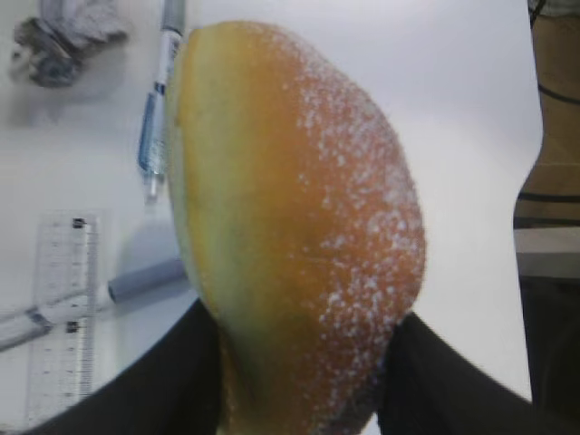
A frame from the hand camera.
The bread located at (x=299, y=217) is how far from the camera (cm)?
8.0
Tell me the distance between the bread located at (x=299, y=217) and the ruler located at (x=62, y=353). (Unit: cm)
18.9
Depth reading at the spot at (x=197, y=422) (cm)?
8.2
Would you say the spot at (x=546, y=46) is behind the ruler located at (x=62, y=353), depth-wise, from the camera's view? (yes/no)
yes
